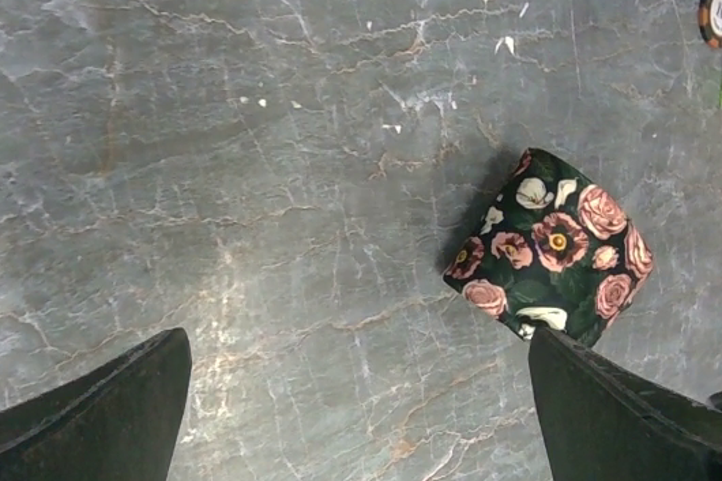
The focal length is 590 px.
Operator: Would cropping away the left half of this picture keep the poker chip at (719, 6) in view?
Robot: yes
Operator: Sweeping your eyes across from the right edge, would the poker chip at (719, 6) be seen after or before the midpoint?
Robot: before
